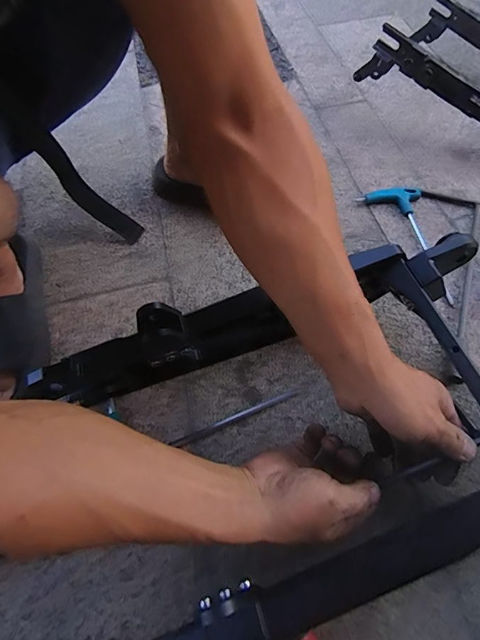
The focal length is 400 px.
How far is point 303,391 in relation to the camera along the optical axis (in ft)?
1.49

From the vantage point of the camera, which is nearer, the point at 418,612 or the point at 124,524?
the point at 124,524

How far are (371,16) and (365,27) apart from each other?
0.156 feet

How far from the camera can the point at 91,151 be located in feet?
2.13

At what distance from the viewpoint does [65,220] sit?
59.1 cm

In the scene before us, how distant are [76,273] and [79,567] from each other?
0.32 m

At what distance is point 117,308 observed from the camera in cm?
52.0

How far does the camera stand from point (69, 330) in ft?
1.68

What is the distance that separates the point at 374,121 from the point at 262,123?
1.660 feet

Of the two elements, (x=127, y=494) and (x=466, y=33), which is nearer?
(x=127, y=494)

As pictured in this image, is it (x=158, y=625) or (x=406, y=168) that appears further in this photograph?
(x=406, y=168)

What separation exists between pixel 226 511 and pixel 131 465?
0.256 ft

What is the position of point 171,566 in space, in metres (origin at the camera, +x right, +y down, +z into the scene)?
(-0.058, 0.211, 0.395)

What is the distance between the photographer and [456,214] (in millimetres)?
540

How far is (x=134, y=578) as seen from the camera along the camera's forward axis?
0.40 m

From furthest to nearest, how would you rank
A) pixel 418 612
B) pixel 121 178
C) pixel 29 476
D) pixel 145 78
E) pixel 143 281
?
pixel 145 78, pixel 121 178, pixel 143 281, pixel 418 612, pixel 29 476

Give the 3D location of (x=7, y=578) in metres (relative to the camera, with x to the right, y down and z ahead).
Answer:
(-0.203, 0.222, 0.409)

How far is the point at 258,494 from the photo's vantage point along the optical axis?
33.0cm

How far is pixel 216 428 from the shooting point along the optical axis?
17.60 inches

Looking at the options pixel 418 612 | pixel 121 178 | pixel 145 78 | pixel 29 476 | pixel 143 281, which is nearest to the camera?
pixel 29 476

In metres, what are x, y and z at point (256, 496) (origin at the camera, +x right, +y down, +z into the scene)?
(0.014, 0.129, 0.328)

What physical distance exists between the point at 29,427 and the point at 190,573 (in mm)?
209

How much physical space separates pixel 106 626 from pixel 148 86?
0.78 meters
